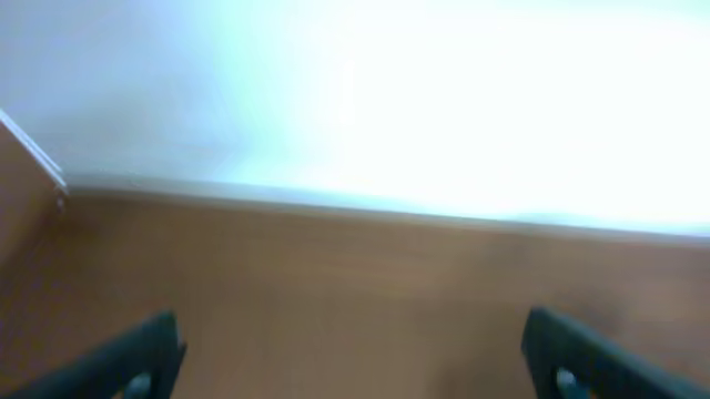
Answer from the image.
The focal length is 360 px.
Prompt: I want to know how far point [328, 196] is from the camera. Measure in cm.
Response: About 60.2 cm

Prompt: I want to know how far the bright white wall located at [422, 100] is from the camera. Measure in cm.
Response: About 44.0 cm

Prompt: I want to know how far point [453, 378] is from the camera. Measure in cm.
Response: About 46.3 cm

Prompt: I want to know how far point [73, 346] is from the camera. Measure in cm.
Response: About 48.1 cm

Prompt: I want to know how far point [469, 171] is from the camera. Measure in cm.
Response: About 52.5 cm

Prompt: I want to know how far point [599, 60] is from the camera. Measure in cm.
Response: About 38.0 cm

